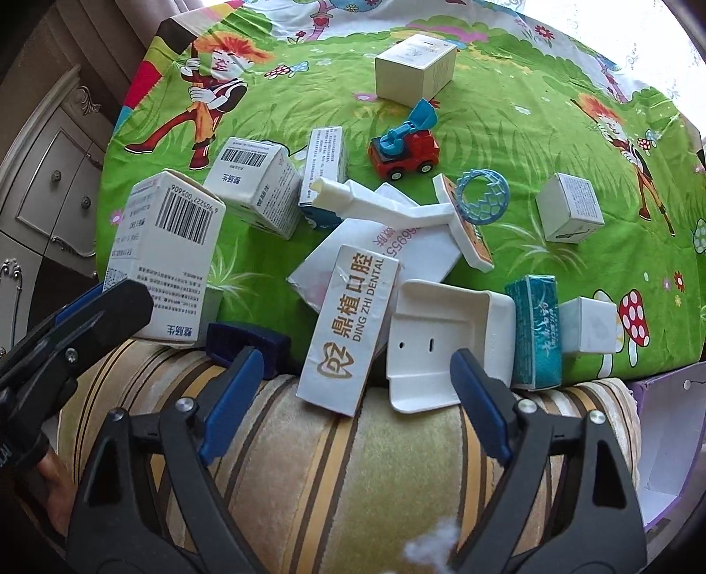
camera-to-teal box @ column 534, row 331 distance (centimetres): 13.2
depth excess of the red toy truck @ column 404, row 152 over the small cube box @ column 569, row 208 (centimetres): 4.5
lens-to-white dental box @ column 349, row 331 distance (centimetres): 12.5
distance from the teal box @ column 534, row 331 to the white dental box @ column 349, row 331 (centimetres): 10.8
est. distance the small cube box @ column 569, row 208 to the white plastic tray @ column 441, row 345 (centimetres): 13.5
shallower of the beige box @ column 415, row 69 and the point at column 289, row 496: point at column 289, row 496
